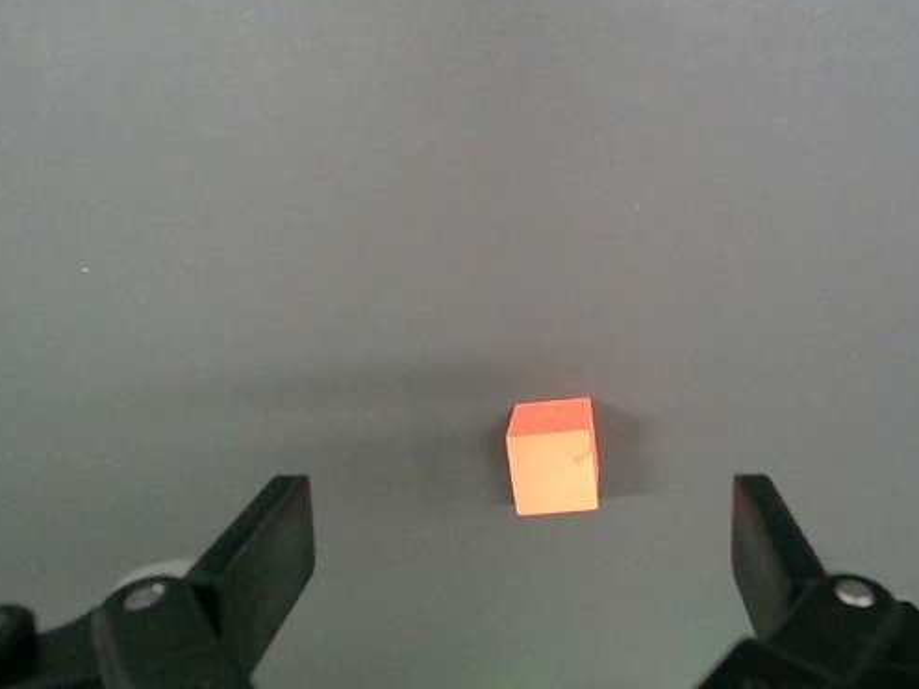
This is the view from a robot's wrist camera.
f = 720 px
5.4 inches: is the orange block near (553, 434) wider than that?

nope

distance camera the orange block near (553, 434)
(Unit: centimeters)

51.0 centimeters from the camera.

